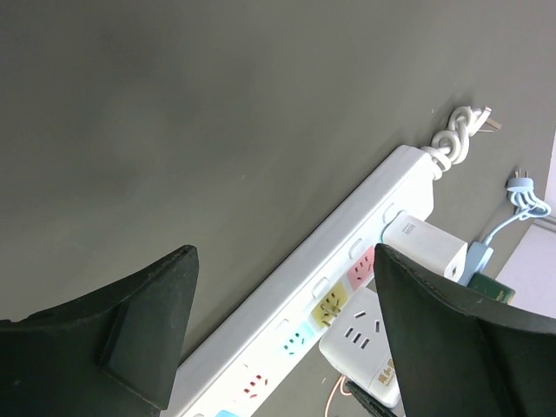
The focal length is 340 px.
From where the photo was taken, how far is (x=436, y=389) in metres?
0.085

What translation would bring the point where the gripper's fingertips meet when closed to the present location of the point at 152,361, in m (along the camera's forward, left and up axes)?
(-0.049, 0.040, -0.026)

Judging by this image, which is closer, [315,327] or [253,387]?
[253,387]

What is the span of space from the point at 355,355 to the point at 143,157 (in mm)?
176

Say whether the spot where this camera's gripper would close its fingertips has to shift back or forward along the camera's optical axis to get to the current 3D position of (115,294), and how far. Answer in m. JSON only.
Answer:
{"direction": "back", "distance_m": 0.058}

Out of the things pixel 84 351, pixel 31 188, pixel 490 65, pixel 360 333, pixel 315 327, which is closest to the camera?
pixel 84 351

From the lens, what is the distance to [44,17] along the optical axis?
118 mm

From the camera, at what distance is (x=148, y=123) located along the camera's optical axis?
155mm

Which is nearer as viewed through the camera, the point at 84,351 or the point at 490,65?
the point at 84,351

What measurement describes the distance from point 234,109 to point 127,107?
0.055m

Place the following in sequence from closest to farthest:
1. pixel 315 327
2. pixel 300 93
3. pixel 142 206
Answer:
pixel 142 206 → pixel 300 93 → pixel 315 327

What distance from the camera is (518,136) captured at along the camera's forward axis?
0.503 metres

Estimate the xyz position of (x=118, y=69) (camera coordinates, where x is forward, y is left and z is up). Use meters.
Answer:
(0.138, 0.067, 0.057)

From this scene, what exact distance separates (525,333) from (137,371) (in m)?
0.089

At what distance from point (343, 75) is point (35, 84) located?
0.168 metres

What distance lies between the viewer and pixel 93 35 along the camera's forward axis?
0.420 ft

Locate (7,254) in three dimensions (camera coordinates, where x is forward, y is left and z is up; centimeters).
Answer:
(14.0, 11.5, -1.9)

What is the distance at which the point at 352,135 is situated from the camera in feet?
0.826

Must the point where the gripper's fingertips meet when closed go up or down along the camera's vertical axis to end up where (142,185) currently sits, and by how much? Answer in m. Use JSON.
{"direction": "up", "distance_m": 0.031}

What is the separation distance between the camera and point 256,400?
26.3 centimetres

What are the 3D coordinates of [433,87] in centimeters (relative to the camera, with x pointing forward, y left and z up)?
(29.6, -13.3, 10.7)

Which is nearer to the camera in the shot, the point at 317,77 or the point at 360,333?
the point at 317,77

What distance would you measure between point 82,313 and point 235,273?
15.8cm

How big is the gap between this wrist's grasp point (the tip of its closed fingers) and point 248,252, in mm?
87

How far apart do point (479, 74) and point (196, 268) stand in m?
0.347

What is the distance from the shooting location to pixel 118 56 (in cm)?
13.6

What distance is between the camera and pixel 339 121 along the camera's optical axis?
23.6 centimetres
